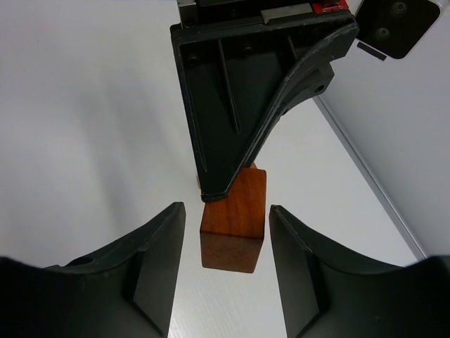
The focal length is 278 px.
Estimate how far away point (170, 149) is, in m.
0.471
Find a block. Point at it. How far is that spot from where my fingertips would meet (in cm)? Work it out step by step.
Where the fingertips would meet: at (225, 212), depth ≈ 14.9 cm
Block: at (233, 222), depth ≈ 12.9 cm
Ahead = object depth − fingertip depth = 12.9 − 14.9 = -2.0 cm
Right of the fingertips ≈ 0.4 cm
Down from the fingertips ≈ 0.2 cm
Total distance = √(ahead² + right² + down²) = √((-2.0)² + 0.4² + 0.2²) = 2.0 cm
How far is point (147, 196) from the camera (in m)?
0.423
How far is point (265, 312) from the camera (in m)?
0.407
